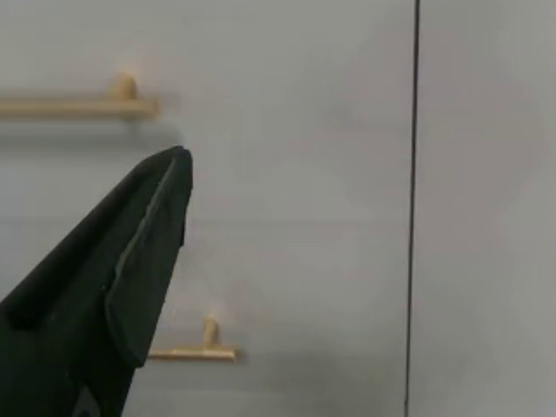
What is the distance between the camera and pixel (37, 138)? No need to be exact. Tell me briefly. In camera coordinates, pixel (37, 138) has a depth of 35 cm.
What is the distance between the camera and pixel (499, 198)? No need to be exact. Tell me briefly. In camera coordinates, pixel (499, 198) has a depth of 34 cm.
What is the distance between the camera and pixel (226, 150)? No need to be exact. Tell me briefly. In camera coordinates, pixel (226, 150) has a depth of 34 cm.
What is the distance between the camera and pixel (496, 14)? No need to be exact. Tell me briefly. In camera coordinates, pixel (496, 14) has a depth of 25 cm.
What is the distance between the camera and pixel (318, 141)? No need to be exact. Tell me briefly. In camera coordinates, pixel (318, 141) has a depth of 32 cm.
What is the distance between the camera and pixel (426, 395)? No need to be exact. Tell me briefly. In camera coordinates, pixel (426, 395) has a depth of 55 cm.
